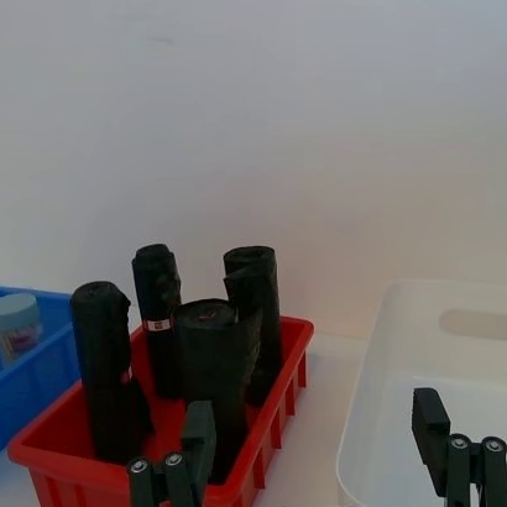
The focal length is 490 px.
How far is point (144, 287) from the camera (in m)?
0.453
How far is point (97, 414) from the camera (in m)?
0.392
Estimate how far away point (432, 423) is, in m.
0.148
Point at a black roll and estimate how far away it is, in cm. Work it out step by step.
Location: (119, 412)
Endpoints: (81, 378), (130, 369)
Apparent size = √((130 − 81)² + (378 − 369)²) = 50 px
True size ≈ 3.7 cm
Depth = focal length × true size / apparent size = 490 × 3.7 / 50 = 36.3 cm
